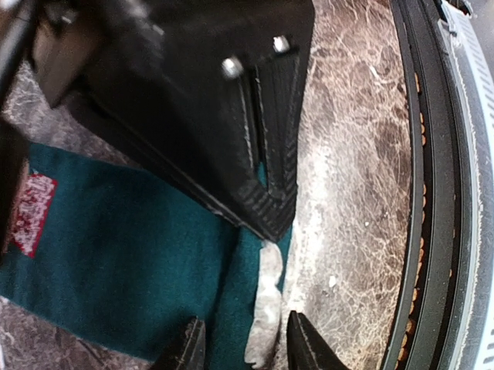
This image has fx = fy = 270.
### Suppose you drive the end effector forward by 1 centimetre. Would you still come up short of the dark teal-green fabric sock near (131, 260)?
yep

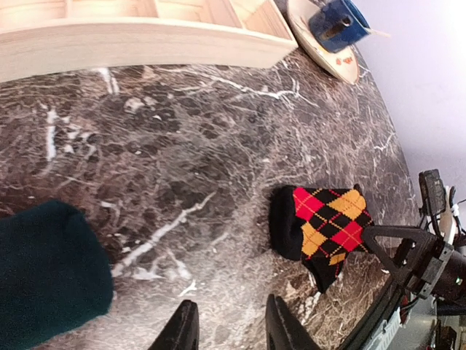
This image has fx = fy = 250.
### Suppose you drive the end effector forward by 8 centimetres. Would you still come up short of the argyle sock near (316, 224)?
yep

